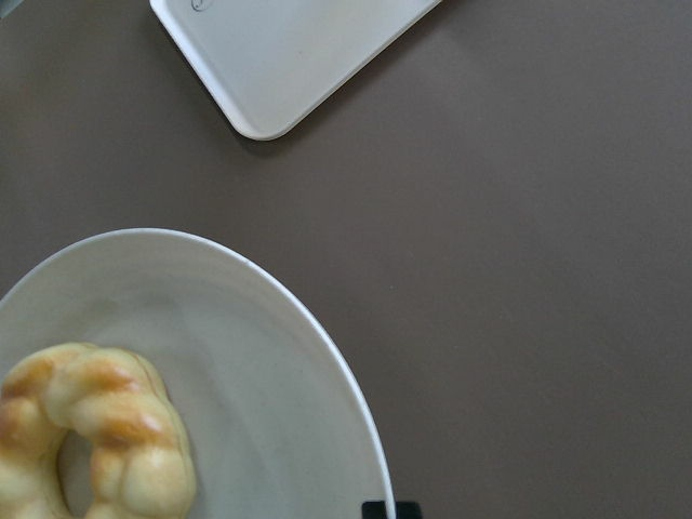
Can you tell how far the spot at [510, 168] is from the camera? Use a full sentence. The estimated depth of the spot at [510, 168] from the camera is 34.2 cm.
Could you estimate how far the spot at [673, 381] is from the camera? Use a full sentence. The spot at [673, 381] is at a depth of 29.3 cm.
the spot at [273, 85] further than 16 cm from cam
(Y/N) Y
What is the distance between the spot at [331, 115] and the spot at [510, 168], measured point to point? Use a full sentence. The estimated distance from the spot at [510, 168] to the spot at [331, 115] is 14.2 cm.
the spot at [303, 385] further from lens than the spot at [375, 353]
(Y/N) N
how far between the spot at [375, 353] and the spot at [303, 385]
Use a full sentence. The vector from the spot at [375, 353] to the spot at [303, 385] has a length of 15.7 cm.
How much distance separates the camera from the spot at [444, 145]? Use a full sentence. The spot at [444, 145] sits 35.8 cm from the camera.
please estimate depth for the spot at [331, 115]
Use a full sentence. The range from the camera to the spot at [331, 115] is 39.0 cm.
